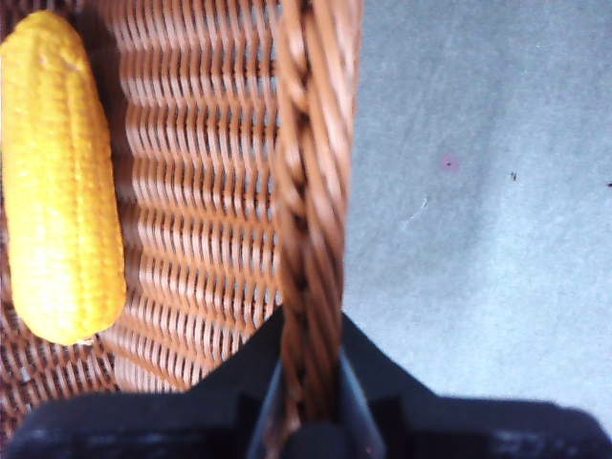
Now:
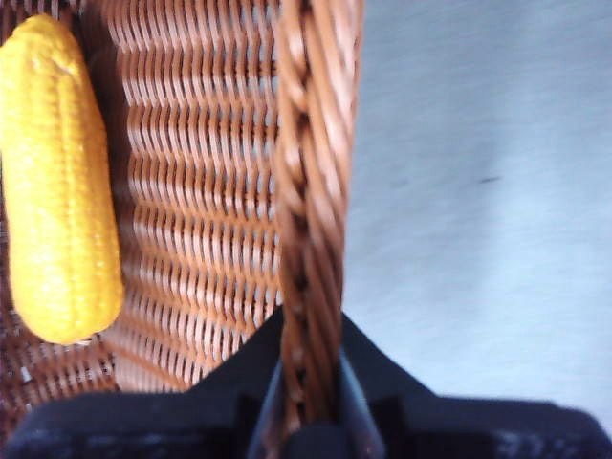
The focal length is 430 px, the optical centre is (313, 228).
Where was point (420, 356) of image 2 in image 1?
[505, 357]
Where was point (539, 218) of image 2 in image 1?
out of view
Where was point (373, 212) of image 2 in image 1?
[480, 204]
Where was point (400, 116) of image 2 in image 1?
[528, 105]
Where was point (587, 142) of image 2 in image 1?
out of view
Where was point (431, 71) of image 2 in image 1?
[570, 61]
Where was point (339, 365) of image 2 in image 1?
on the gripper
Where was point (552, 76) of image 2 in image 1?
out of view
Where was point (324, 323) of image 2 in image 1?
on the gripper
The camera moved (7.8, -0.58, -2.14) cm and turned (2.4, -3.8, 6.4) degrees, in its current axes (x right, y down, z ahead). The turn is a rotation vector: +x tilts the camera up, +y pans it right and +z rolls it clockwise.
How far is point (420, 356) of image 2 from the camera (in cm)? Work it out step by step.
Match in image 1: (505, 357)
Lens distortion: small
Without the rotation = (505, 357) rotated by (-2.4, 3.8, -6.4) degrees = (558, 357)
Disparity in x = 558 − 420 = 138 px
Pixels from centre = 558 − 313 = 245 px
Depth = (focal length × move right − pixels from centre × move ahead) ÷ disparity = (430 × 7.8 − 245 × (-2.14)) ÷ 138 = (3354 − (-524.3)) ÷ 138 = 3878.3 ÷ 138 = 28.1 cm
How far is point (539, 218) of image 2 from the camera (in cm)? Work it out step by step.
Match in image 1: out of view, so can't triangulate
Estimated depth ≈ 25.5 cm
